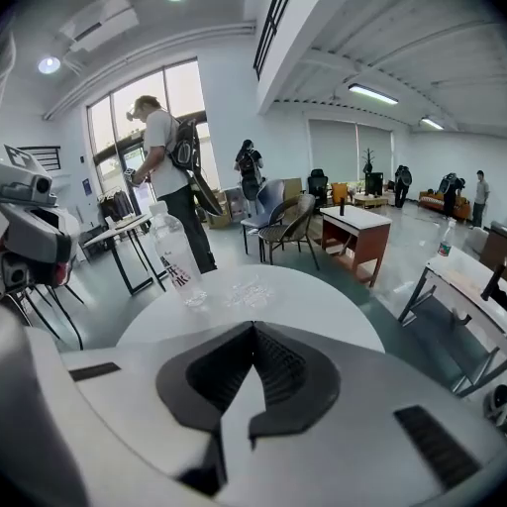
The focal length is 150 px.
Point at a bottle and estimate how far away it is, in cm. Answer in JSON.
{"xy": [177, 259], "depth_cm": 25.9}
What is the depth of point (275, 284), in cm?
35.9
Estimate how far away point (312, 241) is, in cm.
202.4
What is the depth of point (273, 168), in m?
3.467
